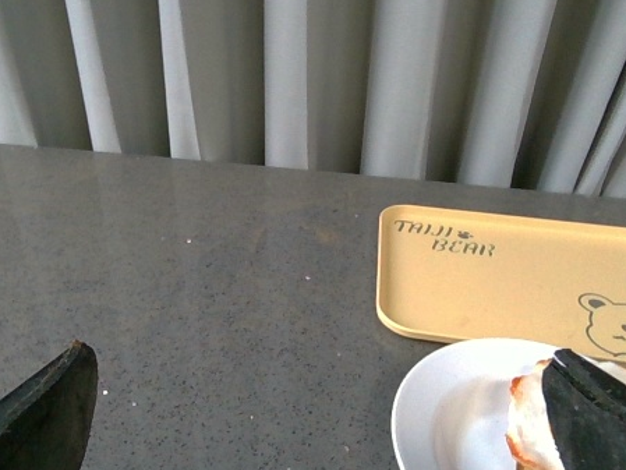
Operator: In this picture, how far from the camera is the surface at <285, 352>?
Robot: About 45 centimeters.
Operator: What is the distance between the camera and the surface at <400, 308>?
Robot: About 51 centimeters.
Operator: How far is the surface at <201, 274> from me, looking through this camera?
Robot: About 54 centimeters.
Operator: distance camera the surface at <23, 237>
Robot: About 58 centimeters.
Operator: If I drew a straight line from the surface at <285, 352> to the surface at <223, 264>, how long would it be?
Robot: About 14 centimeters.
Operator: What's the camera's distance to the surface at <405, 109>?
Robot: About 68 centimeters.
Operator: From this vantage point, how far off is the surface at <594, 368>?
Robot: About 9 centimeters.
